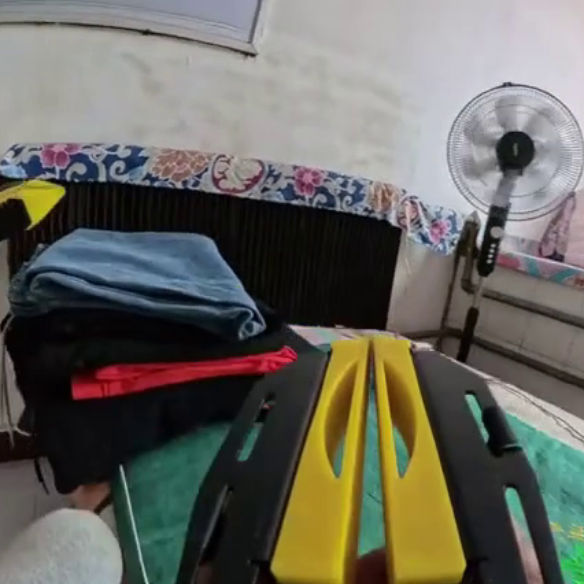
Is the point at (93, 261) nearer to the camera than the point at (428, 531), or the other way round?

point at (428, 531)

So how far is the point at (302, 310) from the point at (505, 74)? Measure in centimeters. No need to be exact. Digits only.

183

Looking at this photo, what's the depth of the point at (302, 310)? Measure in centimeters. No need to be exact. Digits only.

150

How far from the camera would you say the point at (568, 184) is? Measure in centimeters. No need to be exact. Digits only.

115

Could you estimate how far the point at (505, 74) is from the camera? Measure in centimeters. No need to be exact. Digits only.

185

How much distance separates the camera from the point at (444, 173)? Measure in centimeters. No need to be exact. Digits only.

181

